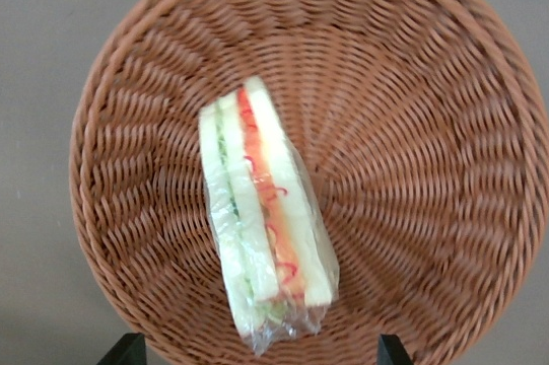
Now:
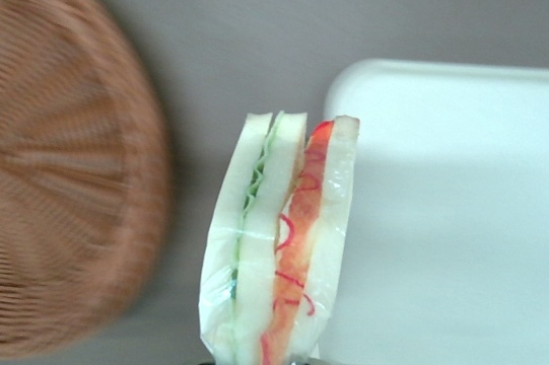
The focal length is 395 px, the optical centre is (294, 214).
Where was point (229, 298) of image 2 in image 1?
moved
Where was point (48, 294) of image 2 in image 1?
[320, 343]
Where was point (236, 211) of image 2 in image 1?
moved
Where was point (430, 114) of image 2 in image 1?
out of view
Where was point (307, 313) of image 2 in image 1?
moved
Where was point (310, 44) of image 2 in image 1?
out of view
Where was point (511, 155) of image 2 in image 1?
out of view
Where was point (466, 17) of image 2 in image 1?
out of view
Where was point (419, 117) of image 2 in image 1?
out of view
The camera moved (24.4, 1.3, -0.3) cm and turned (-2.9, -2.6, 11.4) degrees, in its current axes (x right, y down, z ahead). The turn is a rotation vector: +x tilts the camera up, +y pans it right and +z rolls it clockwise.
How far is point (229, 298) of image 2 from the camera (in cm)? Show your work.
Match in image 1: it moved, so can't triangulate
Depth ≈ 12.3 cm
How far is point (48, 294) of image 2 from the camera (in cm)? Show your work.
Match in image 1: (320, 343)
Lens distortion: small
Without the rotation = (320, 343) rotated by (2.9, 2.6, -11.4) degrees = (360, 313)
Shift in x = 360 − 48 = 312 px
Pixels from centre = 360 − 294 = 66 px
Depth = (focal length × move right − pixels from centre × move ahead) / shift = (395 × 24.4 − 66 × (-0.3)) / 312 = (9638 − (-19.8)) / 312 = 9657.8 / 312 = 31.0 cm
